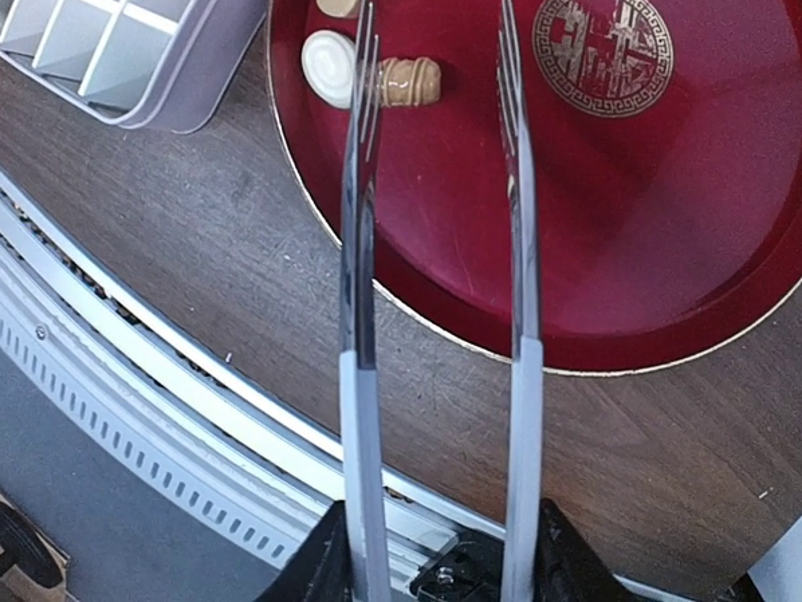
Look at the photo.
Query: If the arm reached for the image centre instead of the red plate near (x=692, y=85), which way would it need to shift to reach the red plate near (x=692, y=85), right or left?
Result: Right
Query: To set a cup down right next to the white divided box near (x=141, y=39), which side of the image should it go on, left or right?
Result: Left
